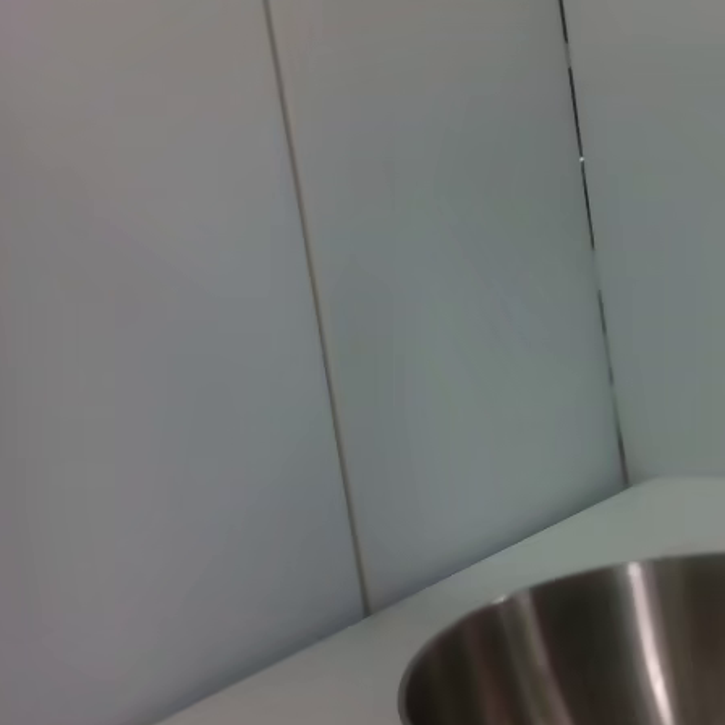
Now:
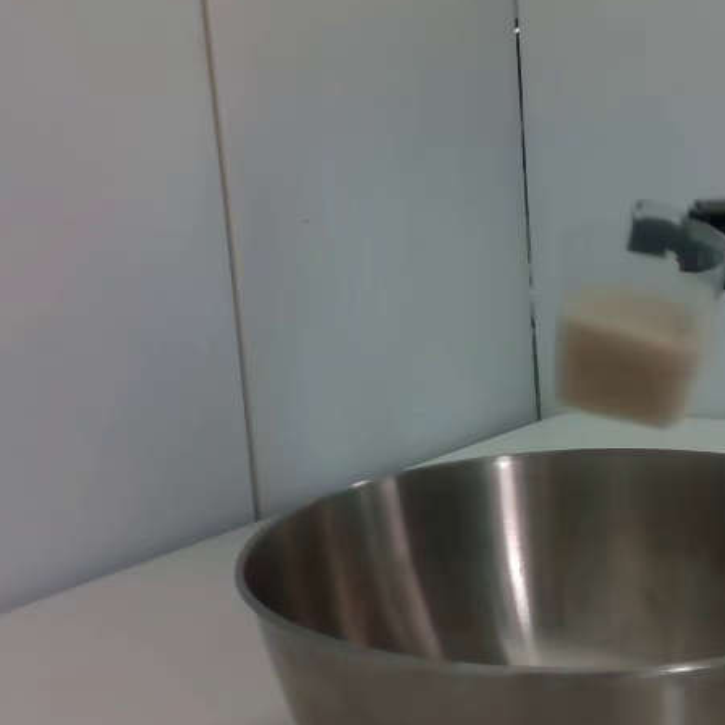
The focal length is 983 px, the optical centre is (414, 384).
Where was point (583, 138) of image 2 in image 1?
[654, 211]
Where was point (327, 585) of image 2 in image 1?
[478, 706]
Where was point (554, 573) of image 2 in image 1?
[693, 680]
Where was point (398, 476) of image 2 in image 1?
[532, 590]
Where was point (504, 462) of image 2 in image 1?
[634, 569]
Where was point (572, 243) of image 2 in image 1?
[650, 314]
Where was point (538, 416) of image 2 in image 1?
[625, 483]
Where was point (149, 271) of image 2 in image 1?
[257, 381]
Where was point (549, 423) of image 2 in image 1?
[638, 490]
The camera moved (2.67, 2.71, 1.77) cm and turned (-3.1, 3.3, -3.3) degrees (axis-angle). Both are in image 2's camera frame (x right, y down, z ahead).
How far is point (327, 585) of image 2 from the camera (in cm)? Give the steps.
Match in image 1: (478, 706)
Lens distortion: small
Without the rotation = (478, 706) rotated by (3.1, -3.3, 3.3) degrees = (404, 649)
Parallax in x = 404 - 327 = 77 px
Pixels from centre = 404 - 414 = -10 px
Depth = (focal length × move right - pixels from centre × move ahead) / parallax = (983 × 2.67 - (-10) × 1.77) / 77 = (2624.61 - (-17.7)) / 77 = 2642.31 / 77 = 34.3 cm
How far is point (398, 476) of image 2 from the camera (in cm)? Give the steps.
Match in image 1: (532, 590)
Lens distortion: small
Without the rotation = (532, 590) rotated by (3.1, -3.3, 3.3) degrees = (464, 539)
Parallax in x = 464 - 398 = 66 px
Pixels from centre = 464 - 414 = 50 px
Depth = (focal length × move right - pixels from centre × move ahead) / parallax = (983 × 2.67 - 50 × 1.77) / 66 = (2624.61 - 88.5) / 66 = 2536.11 / 66 = 38.4 cm
